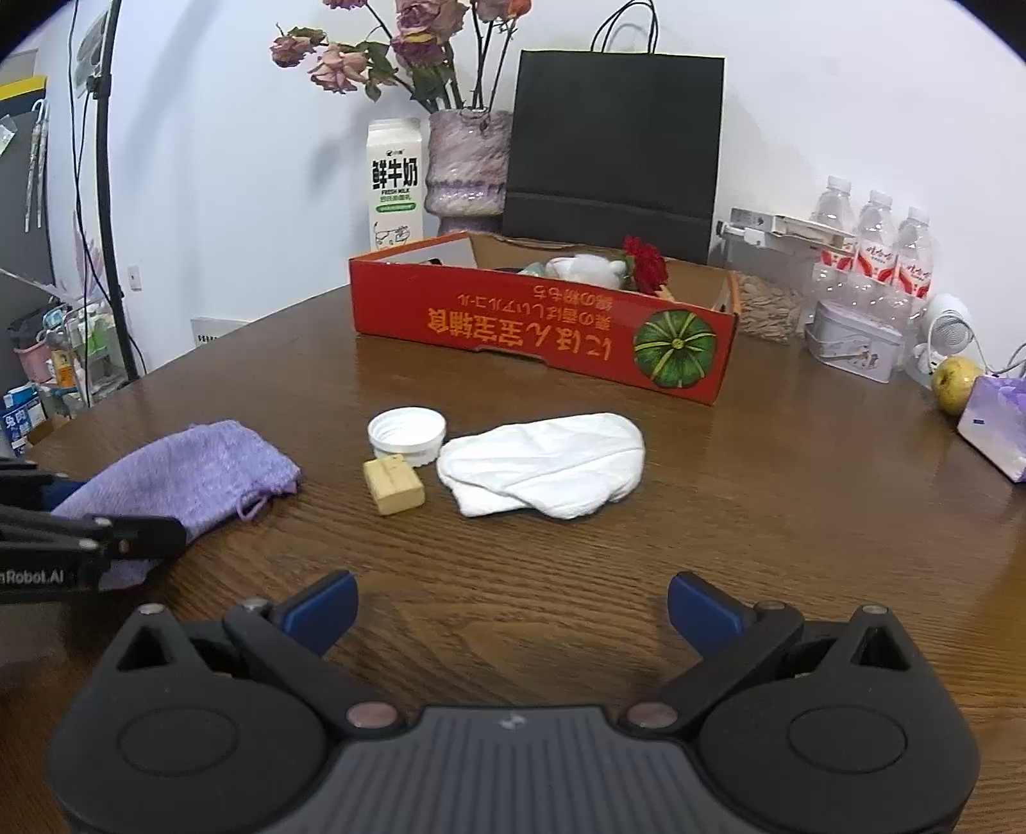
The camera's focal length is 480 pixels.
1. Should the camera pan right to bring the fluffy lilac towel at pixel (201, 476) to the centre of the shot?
no
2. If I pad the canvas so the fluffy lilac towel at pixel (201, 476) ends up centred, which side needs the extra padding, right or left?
left
